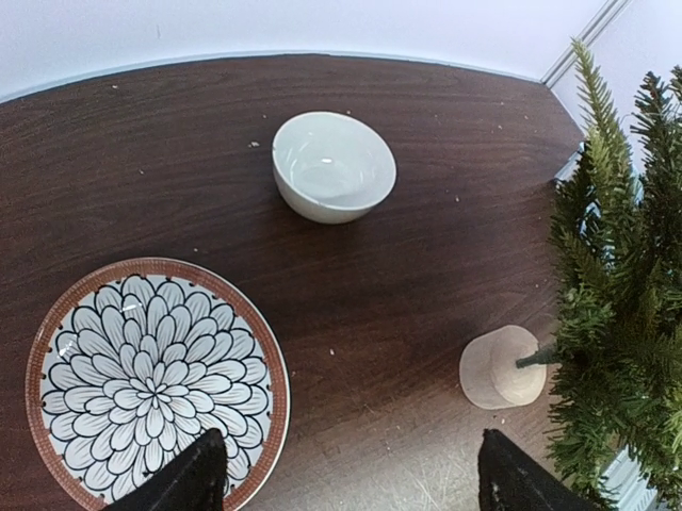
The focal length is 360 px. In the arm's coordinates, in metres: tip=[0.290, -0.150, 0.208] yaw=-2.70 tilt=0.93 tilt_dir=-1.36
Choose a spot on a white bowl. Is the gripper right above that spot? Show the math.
White bowl: pixel (334, 164)
Where the gripper would land: (285, 440)
Gap right in the picture ≈ 0.029 m
Gap up in the picture ≈ 0.265 m
Picture right, in the arm's axes = (cos(yaw), sin(yaw)) = (cos(-2.70), sin(-2.70)) = (-0.904, -0.427)
Picture up, in the arm's axes = (-sin(yaw), cos(yaw)) = (0.427, -0.904)
Move = gap right × picture right + gap up × picture up = 0.029 × (-0.904, -0.427) + 0.265 × (0.427, -0.904) = (0.087, -0.252) m
New position = tip + move = (0.290, -0.150) + (0.087, -0.252) = (0.377, -0.402) m
Distance to move = √(0.087² + (-0.252)²) = 0.267 m
Lined up (within 0.02 m)? 0.267 ≥ 0.02, so no
